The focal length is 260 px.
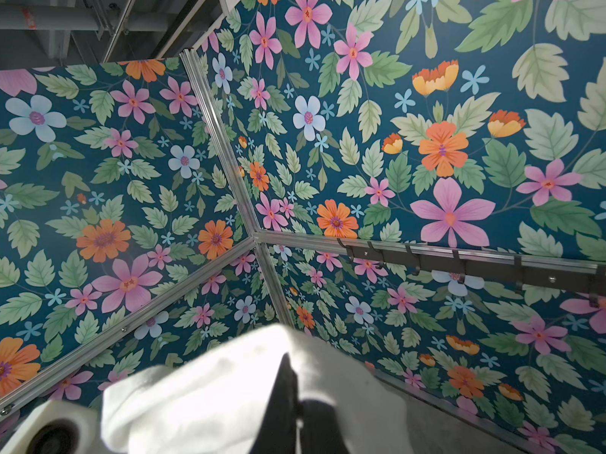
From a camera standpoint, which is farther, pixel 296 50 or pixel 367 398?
pixel 296 50

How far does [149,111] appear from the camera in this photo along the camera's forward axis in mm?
648

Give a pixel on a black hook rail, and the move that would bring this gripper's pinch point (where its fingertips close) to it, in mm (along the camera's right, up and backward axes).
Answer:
[467, 263], offset (282, -10, -345)

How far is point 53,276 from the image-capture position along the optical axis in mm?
536

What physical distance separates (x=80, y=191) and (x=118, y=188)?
0.239ft

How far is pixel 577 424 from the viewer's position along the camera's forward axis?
1.579 feet

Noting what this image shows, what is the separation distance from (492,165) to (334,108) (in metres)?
0.28

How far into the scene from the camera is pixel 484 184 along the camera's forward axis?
40.2 cm

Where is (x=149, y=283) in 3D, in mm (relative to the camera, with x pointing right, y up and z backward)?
(-411, -143, -674)

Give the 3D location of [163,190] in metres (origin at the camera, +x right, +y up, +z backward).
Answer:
(-0.383, 0.096, -0.683)

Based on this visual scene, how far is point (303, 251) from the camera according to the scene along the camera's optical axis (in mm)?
778

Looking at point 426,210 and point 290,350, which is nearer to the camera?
point 290,350

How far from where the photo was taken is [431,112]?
1.308 feet

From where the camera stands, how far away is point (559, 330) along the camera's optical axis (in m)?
0.44

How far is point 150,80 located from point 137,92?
4.7 centimetres

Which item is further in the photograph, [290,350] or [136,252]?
[136,252]

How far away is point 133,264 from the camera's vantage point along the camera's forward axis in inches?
25.37

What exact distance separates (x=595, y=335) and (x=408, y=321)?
1.005 ft
